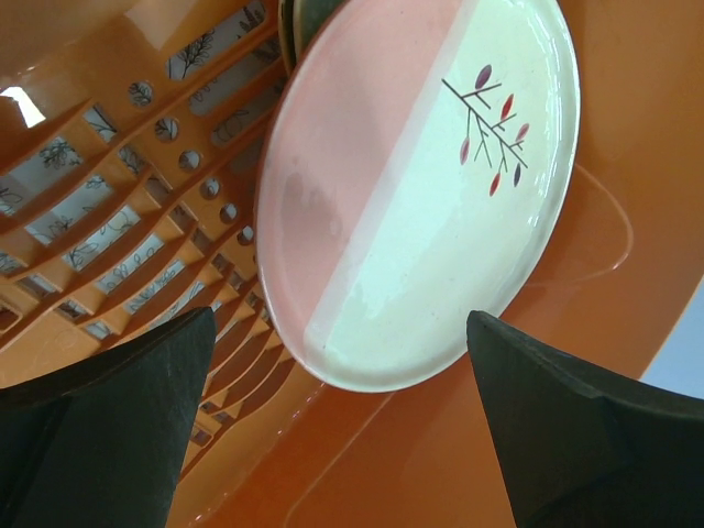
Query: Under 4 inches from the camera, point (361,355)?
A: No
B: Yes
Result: A
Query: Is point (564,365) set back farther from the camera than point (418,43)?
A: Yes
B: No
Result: B
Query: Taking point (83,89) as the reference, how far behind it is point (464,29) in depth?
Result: 1 inch
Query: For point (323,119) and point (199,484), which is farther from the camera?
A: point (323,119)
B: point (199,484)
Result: B
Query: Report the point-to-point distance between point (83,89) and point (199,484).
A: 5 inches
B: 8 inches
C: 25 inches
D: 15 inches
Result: B
